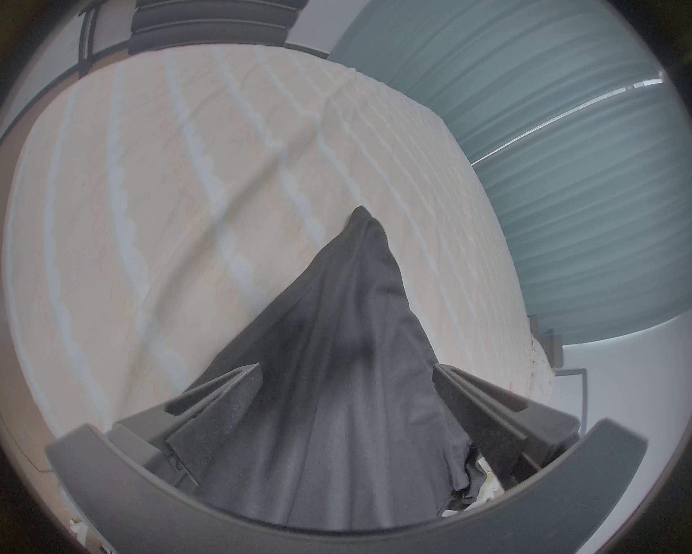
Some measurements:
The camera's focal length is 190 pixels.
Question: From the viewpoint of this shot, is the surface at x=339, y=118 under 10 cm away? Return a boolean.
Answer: false

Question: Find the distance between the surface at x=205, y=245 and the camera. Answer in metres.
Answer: Approximately 0.113 m.

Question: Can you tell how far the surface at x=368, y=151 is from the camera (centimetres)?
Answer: Approximately 25.0 cm.

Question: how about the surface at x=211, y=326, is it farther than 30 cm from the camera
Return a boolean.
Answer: false

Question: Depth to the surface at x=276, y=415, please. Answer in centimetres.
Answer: It's roughly 11.3 cm from the lens.

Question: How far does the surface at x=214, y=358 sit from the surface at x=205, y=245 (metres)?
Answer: Approximately 0.079 m.

